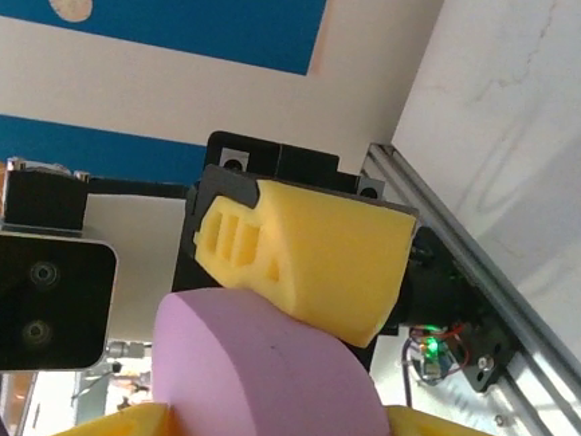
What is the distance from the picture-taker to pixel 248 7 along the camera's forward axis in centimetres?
66.4

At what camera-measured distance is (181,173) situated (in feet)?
2.497

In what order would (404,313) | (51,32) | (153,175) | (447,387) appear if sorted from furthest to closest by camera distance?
(153,175) → (51,32) → (447,387) → (404,313)

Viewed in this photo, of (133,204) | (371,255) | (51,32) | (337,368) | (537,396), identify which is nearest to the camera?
(337,368)

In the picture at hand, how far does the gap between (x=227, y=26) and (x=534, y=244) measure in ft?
1.460

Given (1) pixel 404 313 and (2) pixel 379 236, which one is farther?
(1) pixel 404 313

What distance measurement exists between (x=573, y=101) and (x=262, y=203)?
1.375 feet

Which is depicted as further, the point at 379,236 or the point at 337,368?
the point at 379,236

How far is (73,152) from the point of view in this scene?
2.338ft

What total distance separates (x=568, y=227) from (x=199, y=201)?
1.233ft

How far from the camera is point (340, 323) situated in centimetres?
9.1

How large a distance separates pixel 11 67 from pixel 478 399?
652 millimetres

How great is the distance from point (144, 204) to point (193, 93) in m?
0.566

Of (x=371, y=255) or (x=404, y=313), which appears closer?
(x=371, y=255)

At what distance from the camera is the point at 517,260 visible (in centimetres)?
47.7

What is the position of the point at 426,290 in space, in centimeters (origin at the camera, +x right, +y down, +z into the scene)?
(13.0, 7.0, 50.9)

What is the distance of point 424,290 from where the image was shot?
0.508 meters

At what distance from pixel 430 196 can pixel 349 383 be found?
0.573 m

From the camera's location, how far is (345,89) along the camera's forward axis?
2.438 ft

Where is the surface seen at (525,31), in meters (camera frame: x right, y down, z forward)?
(0.220, -0.174, 0.507)

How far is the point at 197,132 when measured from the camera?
733 mm

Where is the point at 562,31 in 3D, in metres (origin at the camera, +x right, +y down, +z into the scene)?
(0.231, -0.158, 0.461)

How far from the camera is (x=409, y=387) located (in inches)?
24.00
